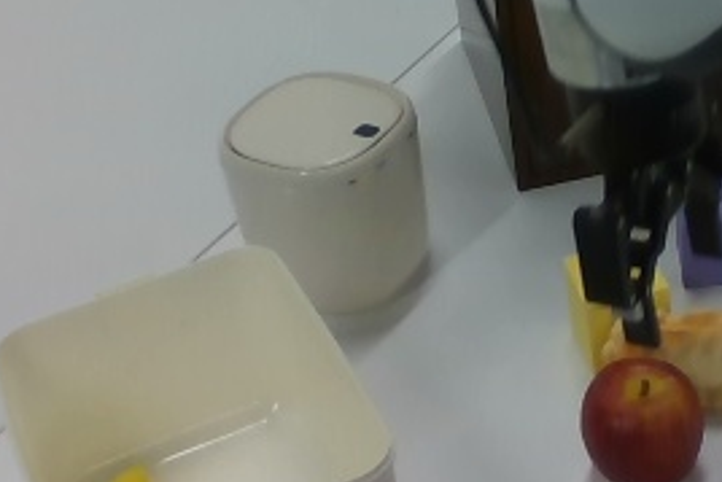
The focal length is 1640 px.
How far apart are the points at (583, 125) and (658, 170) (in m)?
0.055
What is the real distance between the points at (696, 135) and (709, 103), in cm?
7.2
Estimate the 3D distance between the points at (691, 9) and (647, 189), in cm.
22.6
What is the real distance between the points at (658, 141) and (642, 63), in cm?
15.3
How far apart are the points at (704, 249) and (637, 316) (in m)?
0.102
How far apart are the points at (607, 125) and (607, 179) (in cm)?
3.6
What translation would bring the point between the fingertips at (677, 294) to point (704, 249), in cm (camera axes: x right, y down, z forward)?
1.9, -2.4, 3.0
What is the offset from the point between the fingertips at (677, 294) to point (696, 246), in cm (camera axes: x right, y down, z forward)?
1.4, -2.6, 3.2
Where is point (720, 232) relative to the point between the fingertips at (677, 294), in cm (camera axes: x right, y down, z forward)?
2.8, -3.5, 1.9
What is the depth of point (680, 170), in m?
0.941
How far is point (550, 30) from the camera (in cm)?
86.9
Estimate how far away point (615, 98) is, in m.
0.881
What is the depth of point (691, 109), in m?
0.897
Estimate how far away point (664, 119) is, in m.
0.886
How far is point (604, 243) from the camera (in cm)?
88.9
